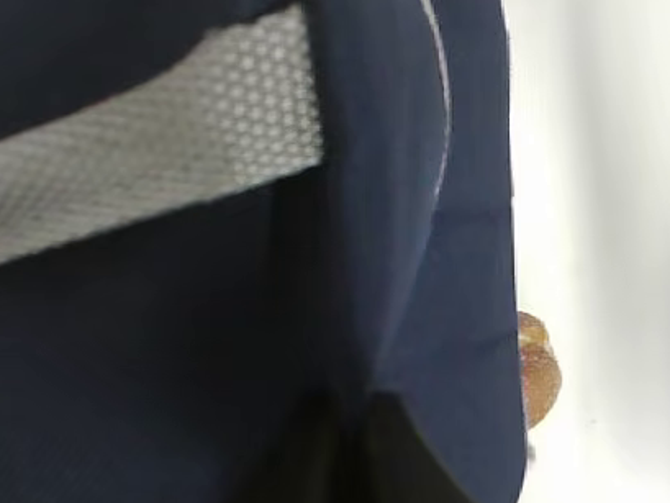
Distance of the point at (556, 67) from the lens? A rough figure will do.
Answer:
About 45 cm.
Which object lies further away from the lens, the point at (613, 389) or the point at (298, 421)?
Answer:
The point at (613, 389).
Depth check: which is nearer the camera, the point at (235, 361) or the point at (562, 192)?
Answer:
The point at (235, 361).
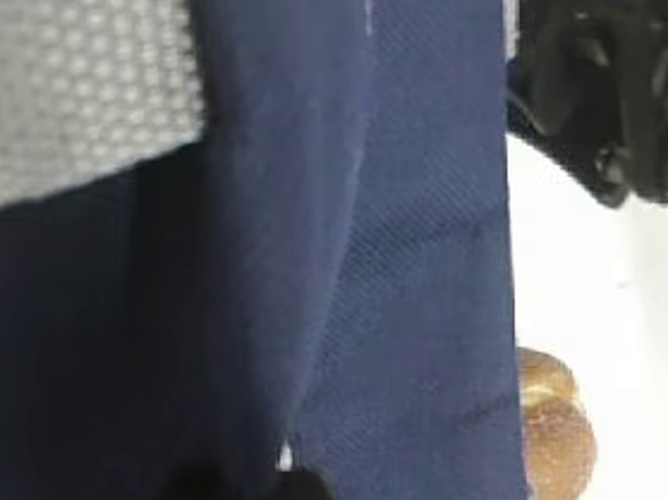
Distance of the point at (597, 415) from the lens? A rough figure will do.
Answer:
About 50 cm.
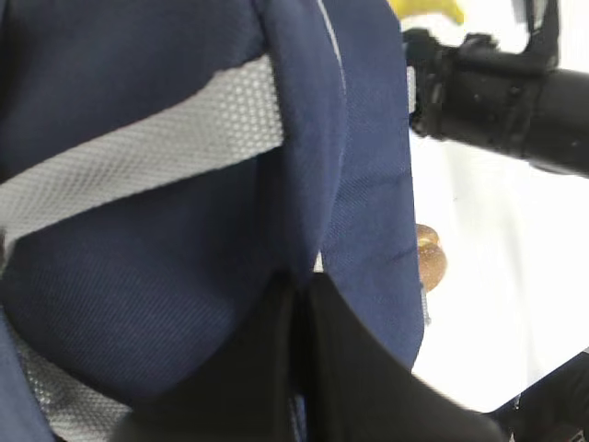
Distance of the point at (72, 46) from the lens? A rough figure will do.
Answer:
About 12 cm.
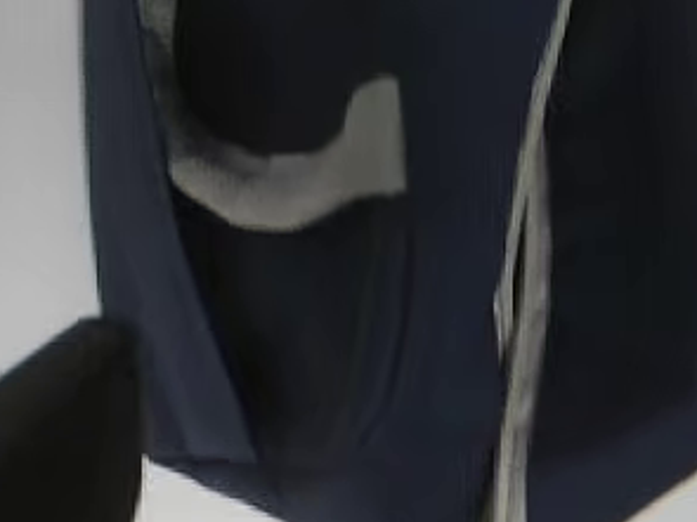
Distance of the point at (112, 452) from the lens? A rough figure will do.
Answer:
About 12 cm.
